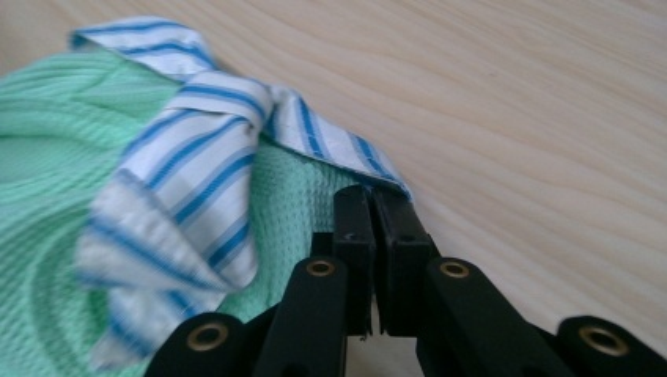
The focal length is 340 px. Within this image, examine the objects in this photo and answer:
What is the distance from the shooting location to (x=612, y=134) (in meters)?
0.14

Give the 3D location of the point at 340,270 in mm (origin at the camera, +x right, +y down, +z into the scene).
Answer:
(1, 16, 66)

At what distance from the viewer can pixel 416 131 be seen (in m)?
0.14

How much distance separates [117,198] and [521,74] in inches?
6.49

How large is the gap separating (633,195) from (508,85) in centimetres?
6.4

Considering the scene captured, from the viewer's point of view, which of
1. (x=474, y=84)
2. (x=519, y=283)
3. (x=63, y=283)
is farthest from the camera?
(x=474, y=84)

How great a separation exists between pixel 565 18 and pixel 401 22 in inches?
3.33

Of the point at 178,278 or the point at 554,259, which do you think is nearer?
the point at 178,278

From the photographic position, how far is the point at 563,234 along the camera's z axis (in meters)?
0.12

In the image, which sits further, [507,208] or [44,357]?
[507,208]

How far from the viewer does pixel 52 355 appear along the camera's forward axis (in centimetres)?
7.9

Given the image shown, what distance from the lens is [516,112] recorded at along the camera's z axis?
0.474 feet

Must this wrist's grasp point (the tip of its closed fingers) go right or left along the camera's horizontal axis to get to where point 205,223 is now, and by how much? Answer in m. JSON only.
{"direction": "left", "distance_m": 0.040}

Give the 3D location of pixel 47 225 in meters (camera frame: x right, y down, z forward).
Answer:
(-0.074, 0.010, 0.088)

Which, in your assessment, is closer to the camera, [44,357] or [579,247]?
[44,357]

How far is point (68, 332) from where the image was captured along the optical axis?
8.2cm

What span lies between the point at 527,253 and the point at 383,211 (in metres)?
0.07

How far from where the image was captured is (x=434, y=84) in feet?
0.49

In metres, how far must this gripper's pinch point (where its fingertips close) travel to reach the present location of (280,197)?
0.03

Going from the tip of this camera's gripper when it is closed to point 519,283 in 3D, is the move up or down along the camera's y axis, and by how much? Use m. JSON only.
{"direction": "down", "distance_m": 0.025}

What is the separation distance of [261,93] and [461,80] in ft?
0.32

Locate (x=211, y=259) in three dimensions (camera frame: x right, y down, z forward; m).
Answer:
(-0.030, 0.018, 0.084)

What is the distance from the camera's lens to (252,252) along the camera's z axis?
0.09 metres

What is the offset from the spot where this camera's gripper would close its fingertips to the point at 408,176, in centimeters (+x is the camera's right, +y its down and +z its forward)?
(2.0, -1.1, 1.7)

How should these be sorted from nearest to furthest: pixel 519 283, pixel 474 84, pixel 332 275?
1. pixel 332 275
2. pixel 519 283
3. pixel 474 84

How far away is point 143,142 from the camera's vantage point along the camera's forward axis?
3.48 inches

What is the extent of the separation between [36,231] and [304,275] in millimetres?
74
